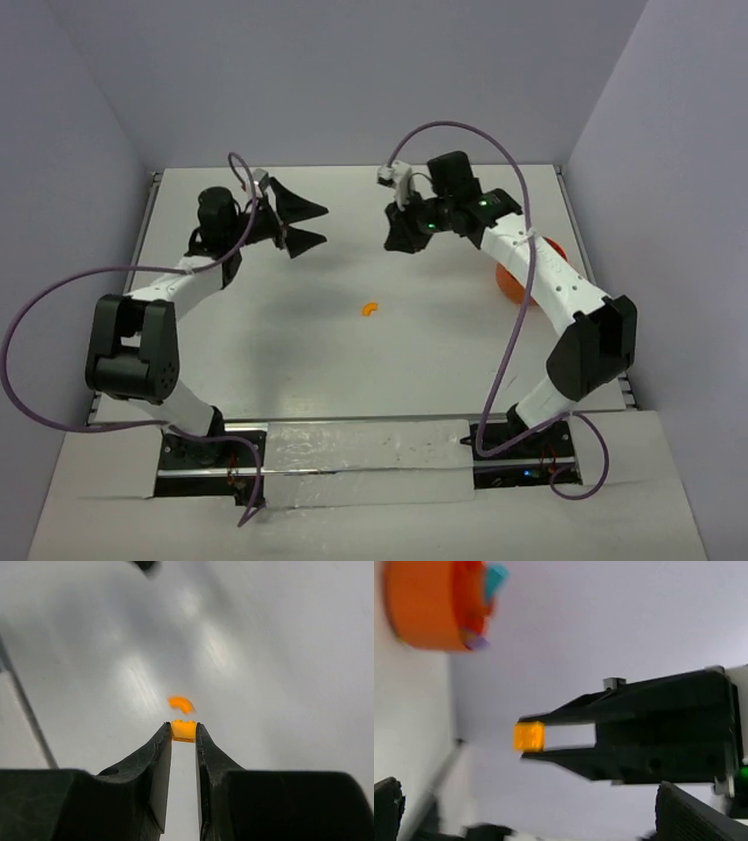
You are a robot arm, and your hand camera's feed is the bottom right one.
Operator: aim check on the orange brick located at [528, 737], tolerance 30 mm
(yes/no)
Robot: no
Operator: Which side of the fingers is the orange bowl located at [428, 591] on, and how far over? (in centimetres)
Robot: left by 13.2 cm
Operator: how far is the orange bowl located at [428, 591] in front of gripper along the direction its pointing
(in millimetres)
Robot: 364 mm
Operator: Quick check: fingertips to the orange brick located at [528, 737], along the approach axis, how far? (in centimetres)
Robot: 8.0 cm
